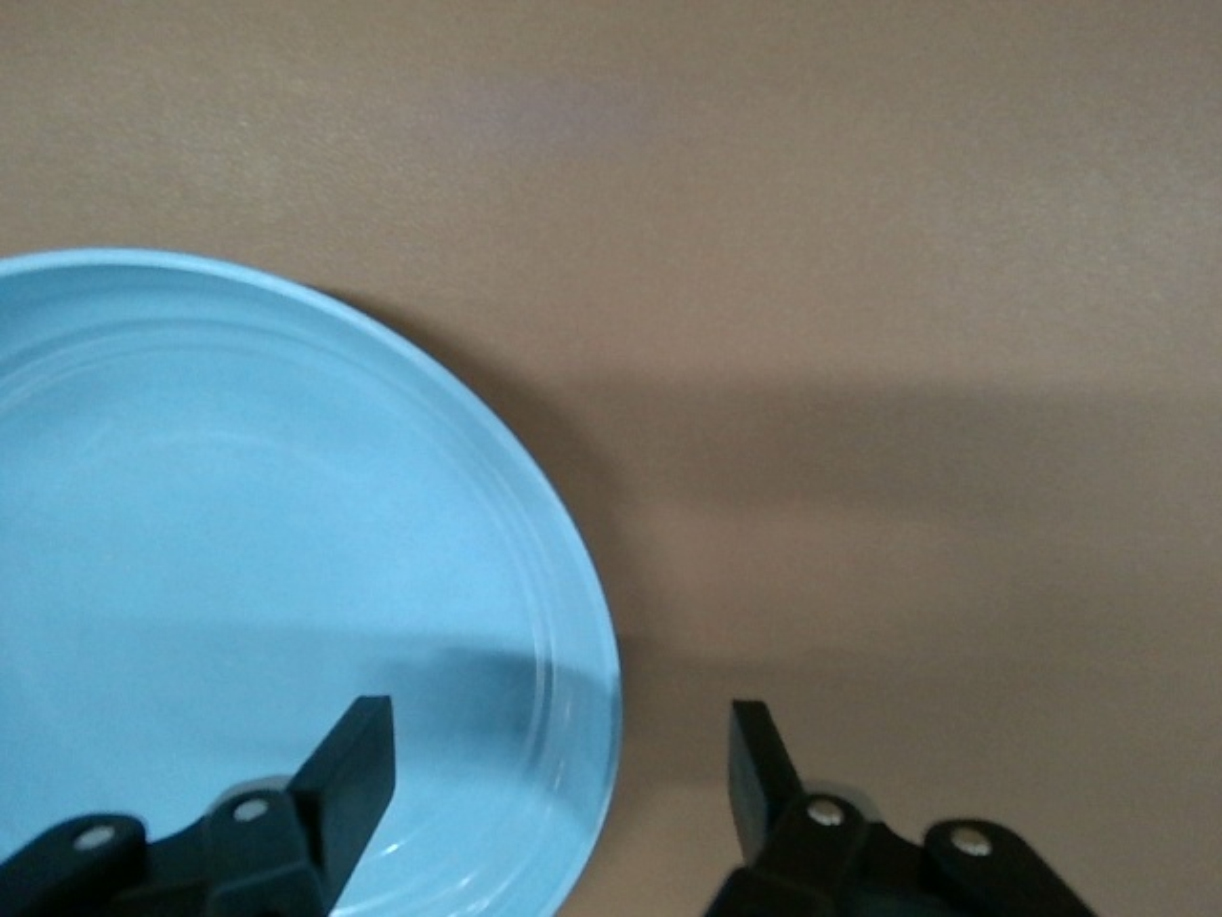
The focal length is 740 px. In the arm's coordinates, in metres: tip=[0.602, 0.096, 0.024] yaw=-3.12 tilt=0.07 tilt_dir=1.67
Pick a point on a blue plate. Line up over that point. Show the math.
Blue plate: at (270, 520)
Going straight down, the gripper lands at: (569, 710)
Offset right in the image ≈ -0.069 m
Offset up in the image ≈ 0.045 m
Image right, in the arm's axes = (cos(yaw), sin(yaw)) = (cos(-3.12), sin(-3.12)) = (-1.000, -0.022)
Image up, in the arm's axes = (-sin(yaw), cos(yaw)) = (0.022, -1.000)
Move = offset right * image right + offset up * image up = -0.069 * (-1.000, -0.022) + 0.045 * (0.022, -1.000) = (0.070, -0.043) m
Target = tip + move = (0.602, 0.096) + (0.070, -0.043) = (0.672, 0.053) m
Distance to move = sqrt(0.070^2 + (-0.043)^2) = 0.082 m
Lined up before moving (within 0.02 m)? 0.082 >= 0.02, so no
